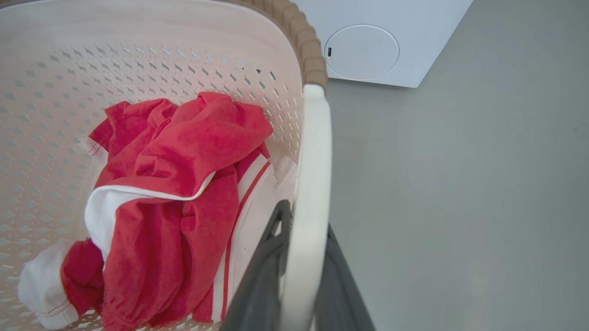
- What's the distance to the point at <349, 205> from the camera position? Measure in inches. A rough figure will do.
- 9 in.
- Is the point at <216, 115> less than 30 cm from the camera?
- Yes.
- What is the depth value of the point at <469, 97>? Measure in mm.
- 234 mm.
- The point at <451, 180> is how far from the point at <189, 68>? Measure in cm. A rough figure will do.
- 25 cm.
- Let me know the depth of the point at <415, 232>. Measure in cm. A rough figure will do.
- 22 cm.
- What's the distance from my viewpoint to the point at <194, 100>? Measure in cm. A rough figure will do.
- 18 cm.
